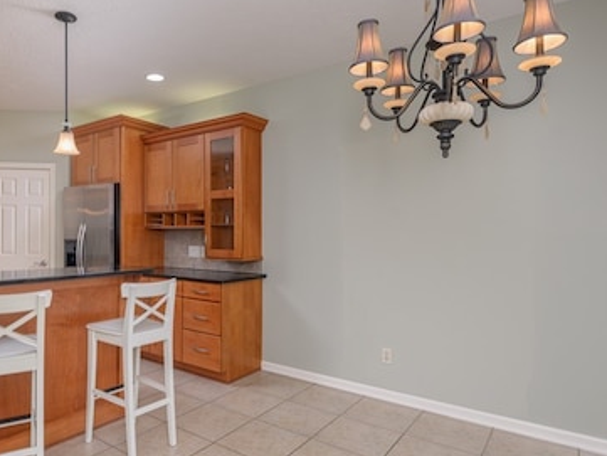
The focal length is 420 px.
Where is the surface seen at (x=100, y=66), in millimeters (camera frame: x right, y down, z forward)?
(-1820, -1433, 3460)

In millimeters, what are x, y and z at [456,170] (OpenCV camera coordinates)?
(1040, -404, 3276)

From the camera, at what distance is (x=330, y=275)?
374 cm

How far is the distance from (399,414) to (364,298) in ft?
2.92

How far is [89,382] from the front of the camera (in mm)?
2318

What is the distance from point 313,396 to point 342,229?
1.39 metres

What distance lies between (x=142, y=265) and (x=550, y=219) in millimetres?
3602

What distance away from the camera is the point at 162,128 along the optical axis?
450cm

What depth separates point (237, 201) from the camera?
3.84 meters

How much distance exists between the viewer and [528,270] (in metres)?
3.07

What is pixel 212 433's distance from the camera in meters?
2.66

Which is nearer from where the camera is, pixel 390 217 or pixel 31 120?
pixel 390 217

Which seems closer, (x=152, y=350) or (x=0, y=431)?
(x=0, y=431)

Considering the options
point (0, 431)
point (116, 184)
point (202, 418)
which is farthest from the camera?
point (116, 184)

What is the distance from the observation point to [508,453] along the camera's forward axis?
2.78 metres

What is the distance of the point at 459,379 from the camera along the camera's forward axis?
3248 millimetres

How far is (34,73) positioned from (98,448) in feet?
10.6

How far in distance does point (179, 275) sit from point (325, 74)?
227 centimetres

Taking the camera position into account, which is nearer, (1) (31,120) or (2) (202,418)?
(2) (202,418)

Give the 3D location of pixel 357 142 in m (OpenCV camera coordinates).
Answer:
(0.40, -0.71, 3.64)

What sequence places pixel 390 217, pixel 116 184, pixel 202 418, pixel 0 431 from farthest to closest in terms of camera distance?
pixel 116 184 > pixel 390 217 > pixel 202 418 > pixel 0 431

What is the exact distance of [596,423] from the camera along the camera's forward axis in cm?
290

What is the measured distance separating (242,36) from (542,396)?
10.5 feet
